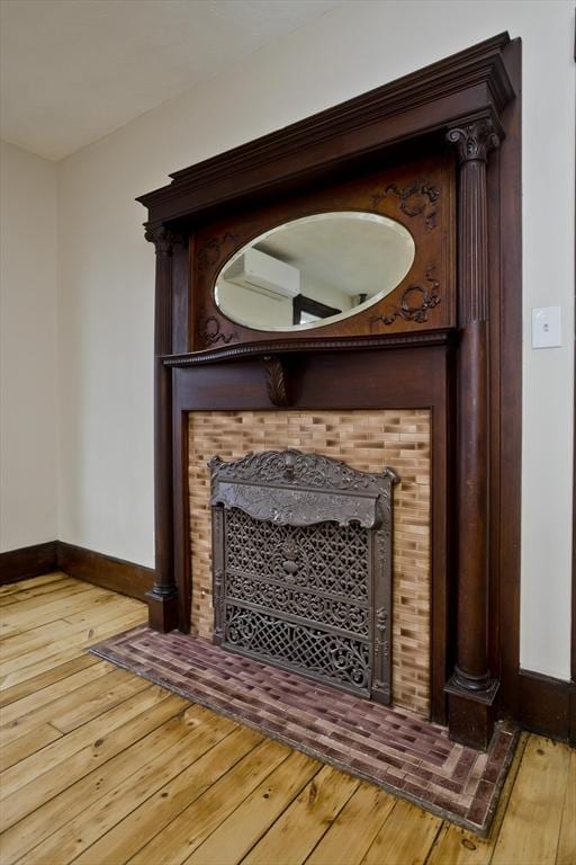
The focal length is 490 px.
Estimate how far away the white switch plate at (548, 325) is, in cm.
162.2
